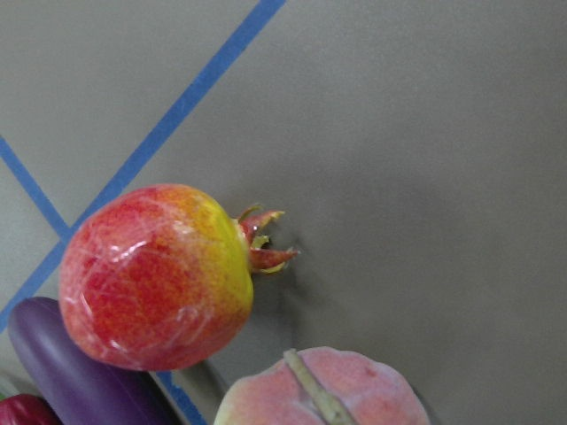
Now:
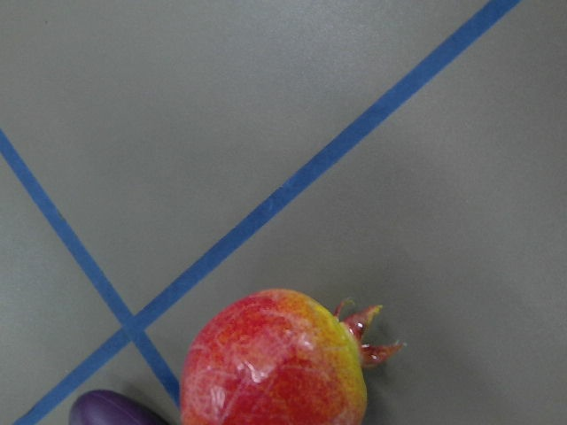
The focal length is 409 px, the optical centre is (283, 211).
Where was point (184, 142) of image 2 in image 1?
[98, 47]
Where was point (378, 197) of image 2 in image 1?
[286, 84]
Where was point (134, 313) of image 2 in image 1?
[69, 226]
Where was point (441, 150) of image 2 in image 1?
[348, 23]
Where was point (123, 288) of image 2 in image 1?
[57, 201]
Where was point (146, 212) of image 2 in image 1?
[70, 124]
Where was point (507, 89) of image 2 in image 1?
out of view
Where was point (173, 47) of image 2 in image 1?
out of view
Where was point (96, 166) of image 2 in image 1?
[23, 81]
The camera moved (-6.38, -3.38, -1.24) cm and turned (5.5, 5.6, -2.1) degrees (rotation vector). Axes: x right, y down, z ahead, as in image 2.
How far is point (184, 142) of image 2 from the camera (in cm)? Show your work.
Same point in image 1: (98, 47)
Lens distortion: small
Corrected for the turn = (98, 47) rotated by (-5.5, -5.6, 2.1) degrees = (61, 77)
Disparity in x = 61 - 184 = -123 px
Pixels from centre = 61 - 283 = -222 px
Depth = (focal length * move right - pixels from centre * move ahead) / disparity = (409 * (-6.38) - (-222) * (-1.24)) / (-123) = (-2609.42 - 275.28) / (-123) = -2884.7 / (-123) = 23.5 cm
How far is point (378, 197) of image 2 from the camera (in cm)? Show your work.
Same point in image 1: (286, 84)
Lens distortion: small
Corrected for the turn = (286, 84) rotated by (-5.5, -5.6, 2.1) degrees = (250, 125)
Disparity in x = 250 - 378 = -128 px
Pixels from centre = 250 - 283 = -33 px
Depth = (focal length * move right - pixels from centre * move ahead) / disparity = (409 * (-6.38) - (-33) * (-1.24)) / (-128) = (-2609.42 - 40.92) / (-128) = -2650.34 / (-128) = 20.7 cm
